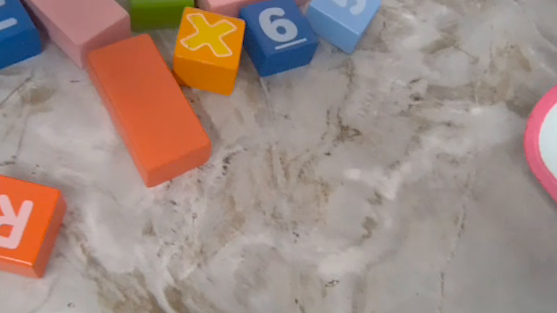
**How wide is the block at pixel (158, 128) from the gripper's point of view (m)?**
About 0.031 m.

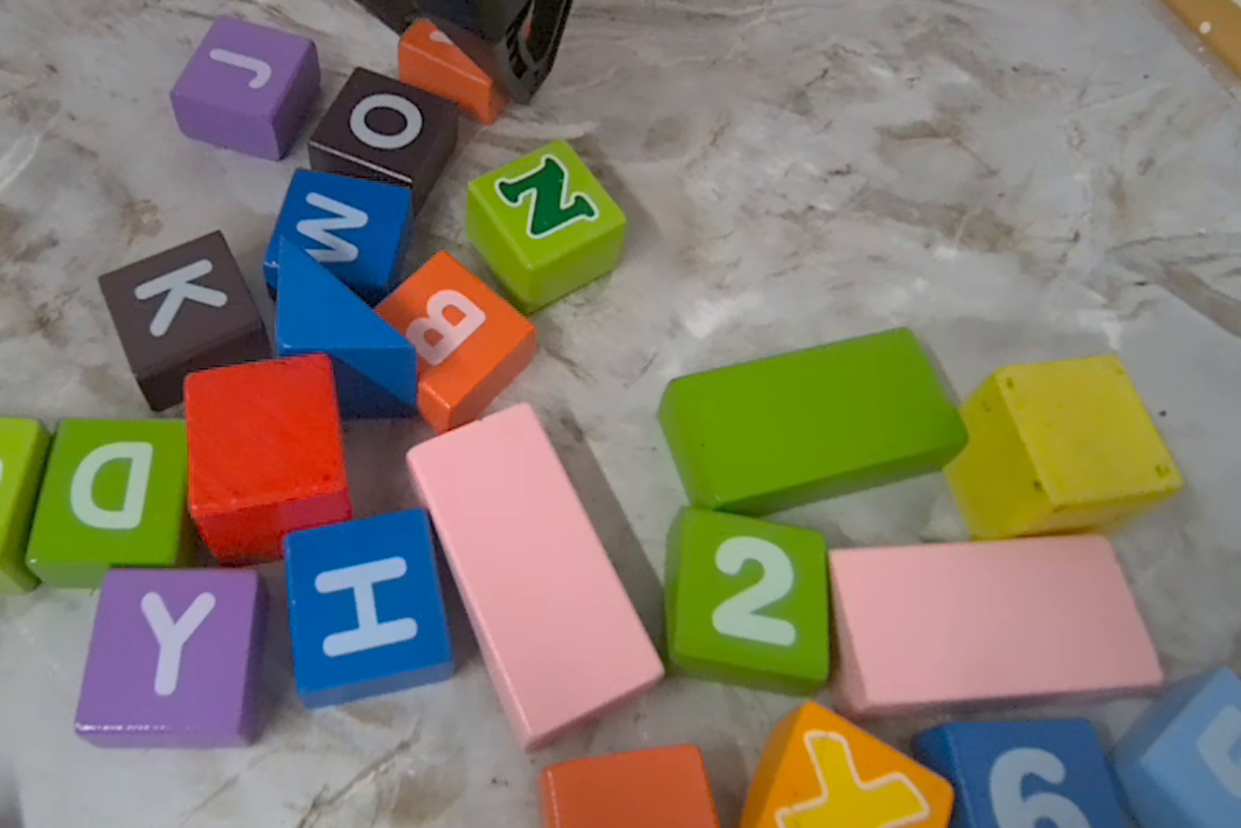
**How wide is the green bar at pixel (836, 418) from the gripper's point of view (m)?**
About 0.031 m.

